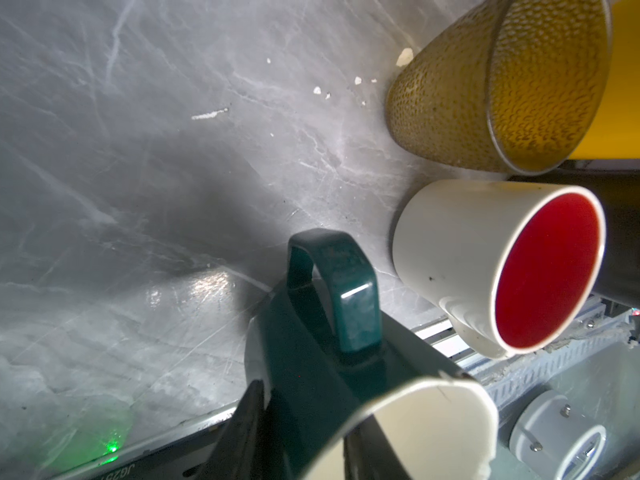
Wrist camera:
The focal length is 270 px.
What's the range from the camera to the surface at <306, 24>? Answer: Approx. 146 mm
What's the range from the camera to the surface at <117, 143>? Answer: Approx. 125 mm
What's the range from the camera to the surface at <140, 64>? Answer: Approx. 122 mm
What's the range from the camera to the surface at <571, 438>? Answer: Approx. 284 mm
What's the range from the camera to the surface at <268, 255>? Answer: Approx. 168 mm
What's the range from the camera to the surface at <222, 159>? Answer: Approx. 145 mm
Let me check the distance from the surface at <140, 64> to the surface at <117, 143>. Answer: Approx. 36 mm
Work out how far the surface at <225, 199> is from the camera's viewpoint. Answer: Approx. 151 mm
